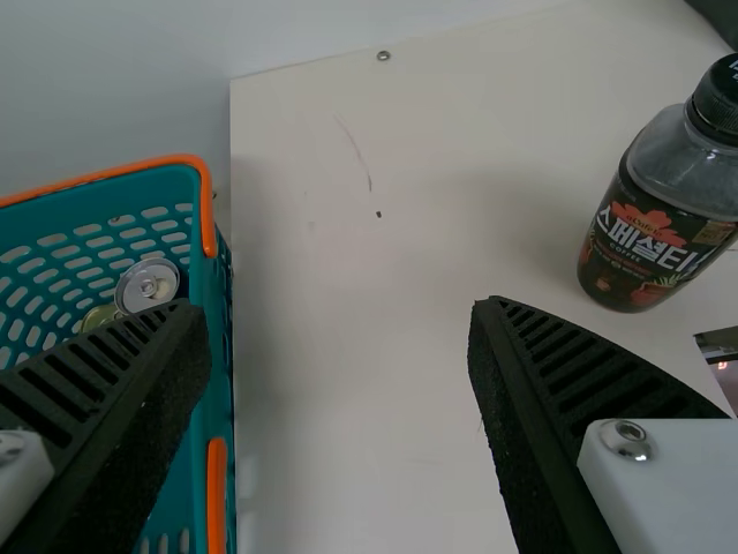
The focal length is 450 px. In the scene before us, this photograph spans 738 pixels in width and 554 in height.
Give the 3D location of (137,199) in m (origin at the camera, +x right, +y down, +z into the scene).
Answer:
(-0.211, -0.065, 0.408)

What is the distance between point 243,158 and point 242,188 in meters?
0.04

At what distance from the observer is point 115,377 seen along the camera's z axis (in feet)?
0.29

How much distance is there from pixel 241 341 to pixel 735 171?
311 millimetres

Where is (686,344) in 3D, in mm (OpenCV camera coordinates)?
(211, 50, 296)

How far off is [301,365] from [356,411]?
0.05 m

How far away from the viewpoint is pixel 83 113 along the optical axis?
50.2 cm

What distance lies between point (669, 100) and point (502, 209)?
194 millimetres

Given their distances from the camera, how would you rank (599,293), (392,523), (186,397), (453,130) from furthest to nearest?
(453,130) > (599,293) > (392,523) > (186,397)

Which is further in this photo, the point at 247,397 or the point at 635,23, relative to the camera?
the point at 635,23

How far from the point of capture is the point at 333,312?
13.46 inches

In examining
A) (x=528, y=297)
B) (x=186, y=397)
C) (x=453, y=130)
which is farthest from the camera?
(x=453, y=130)

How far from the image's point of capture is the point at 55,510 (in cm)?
6.1

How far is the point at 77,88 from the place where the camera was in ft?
1.57

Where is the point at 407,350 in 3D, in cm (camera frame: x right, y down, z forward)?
(2.7, 5.7, 31.9)

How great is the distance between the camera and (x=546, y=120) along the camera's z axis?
16.05 inches

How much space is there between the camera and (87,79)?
47.1cm

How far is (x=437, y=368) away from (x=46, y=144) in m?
0.53

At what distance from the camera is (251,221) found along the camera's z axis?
0.40 metres

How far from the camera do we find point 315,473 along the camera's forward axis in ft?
0.94

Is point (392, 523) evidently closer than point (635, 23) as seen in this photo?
Yes

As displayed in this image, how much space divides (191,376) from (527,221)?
30.8cm

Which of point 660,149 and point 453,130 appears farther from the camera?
point 453,130
